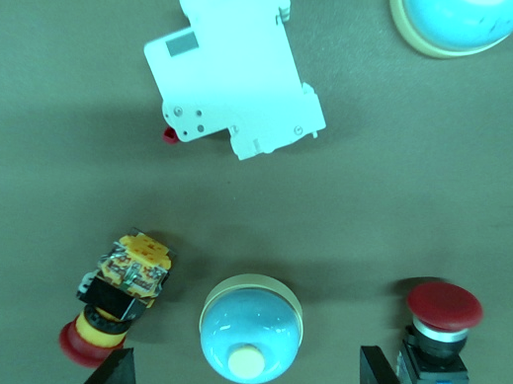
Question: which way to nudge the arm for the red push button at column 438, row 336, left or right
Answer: Right

